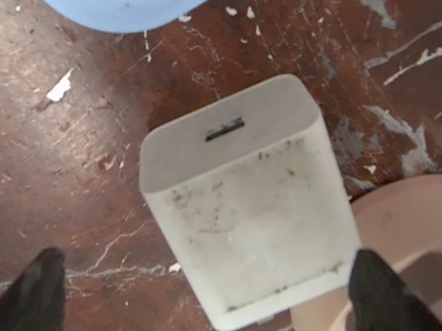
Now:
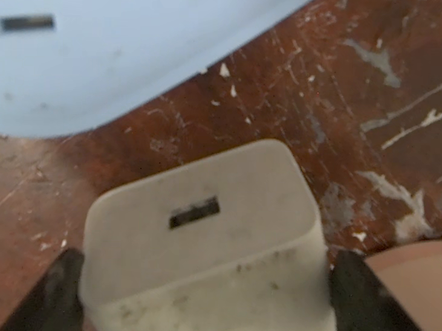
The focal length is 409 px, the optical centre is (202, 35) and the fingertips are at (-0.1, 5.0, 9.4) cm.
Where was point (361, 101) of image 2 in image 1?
[363, 40]
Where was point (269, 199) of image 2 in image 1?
[282, 111]
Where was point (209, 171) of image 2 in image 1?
[237, 101]
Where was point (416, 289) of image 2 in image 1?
[420, 207]
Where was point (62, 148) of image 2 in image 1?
[123, 78]
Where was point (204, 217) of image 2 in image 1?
[232, 130]
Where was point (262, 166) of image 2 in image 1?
[278, 91]
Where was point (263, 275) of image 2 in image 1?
[281, 162]
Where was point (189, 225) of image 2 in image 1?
[221, 137]
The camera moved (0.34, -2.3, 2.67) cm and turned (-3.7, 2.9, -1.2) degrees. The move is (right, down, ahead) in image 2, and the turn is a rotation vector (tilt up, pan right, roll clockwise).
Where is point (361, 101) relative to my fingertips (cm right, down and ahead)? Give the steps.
Same point in image 1: (363, 40)
Lens distortion: small
With the camera's turn undone = (363, 40) rotated by (3.7, -2.9, 1.2) degrees = (340, 17)
Shift in y = 17 - 101 = -84 px
Pixels from centre = 17 - 35 = -18 px
Depth = (focal length * move down - pixels from centre * move ahead) / shift = (409 * (-2.3) - (-18) * 2.67) / (-84) = (-940.7 - (-48.06)) / (-84) = -892.64 / (-84) = 10.6 cm
Right of the camera = (x - centre x) * depth / focal length = (361 - 202) * 10.6 / 409 = 4.1 cm
Down from the camera = (y - centre y) * depth / focal length = (101 - 35) * 10.6 / 409 = 1.7 cm
Offset = (right, down, depth) - fingertips = (4.1, 1.7, 10.6) - (-0.1, 5.0, 9.4) = (4.2, -3.3, 1.2) cm
Would the fingertips close on that exact spot? no
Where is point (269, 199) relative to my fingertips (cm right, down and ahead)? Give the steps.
Same point in image 1: (282, 111)
Lens distortion: small
With the camera's turn undone = (282, 111) rotated by (3.7, -2.9, 1.2) degrees = (259, 85)
Shift in y = 85 - 199 = -114 px
Pixels from centre = 85 - 35 = 50 px
Depth = (focal length * move down - pixels from centre * move ahead) / shift = (409 * (-2.3) - 50 * 2.67) / (-114) = (-940.7 - 133.5) / (-114) = -1074.2 / (-114) = 9.4 cm
Right of the camera ≈ 1.5 cm
Down from the camera ≈ 3.6 cm
Offset = (right, down, depth) - fingertips = (1.5, 3.6, 9.4) - (-0.1, 5.0, 9.4) = (1.6, -1.4, 0.0) cm
Would the fingertips close on that exact spot? maybe
